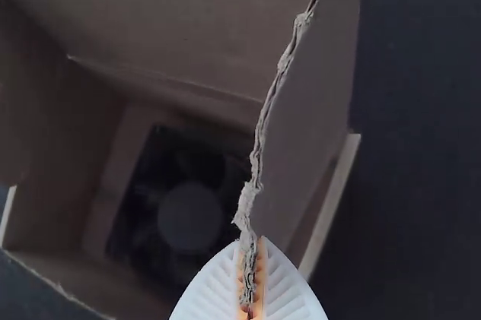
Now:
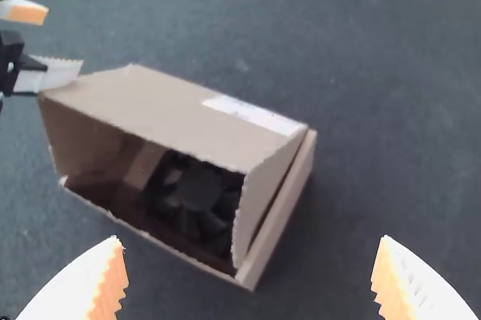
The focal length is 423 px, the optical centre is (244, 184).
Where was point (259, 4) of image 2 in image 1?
out of view
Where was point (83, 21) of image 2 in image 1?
out of view
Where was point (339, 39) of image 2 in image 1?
out of view
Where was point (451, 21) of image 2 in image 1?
out of view
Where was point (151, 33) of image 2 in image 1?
out of view
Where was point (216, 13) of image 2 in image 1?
out of view
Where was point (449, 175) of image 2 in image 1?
out of view
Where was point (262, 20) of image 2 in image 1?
out of view
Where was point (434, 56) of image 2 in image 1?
out of view
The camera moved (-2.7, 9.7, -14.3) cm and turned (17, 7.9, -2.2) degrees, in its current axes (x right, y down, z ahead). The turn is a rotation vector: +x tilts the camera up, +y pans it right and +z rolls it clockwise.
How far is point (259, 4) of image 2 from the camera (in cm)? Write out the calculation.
In image 1: out of view, so can't triangulate
Depth ≈ 47.6 cm
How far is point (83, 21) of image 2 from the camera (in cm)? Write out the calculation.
In image 1: out of view, so can't triangulate
Depth ≈ 50.5 cm
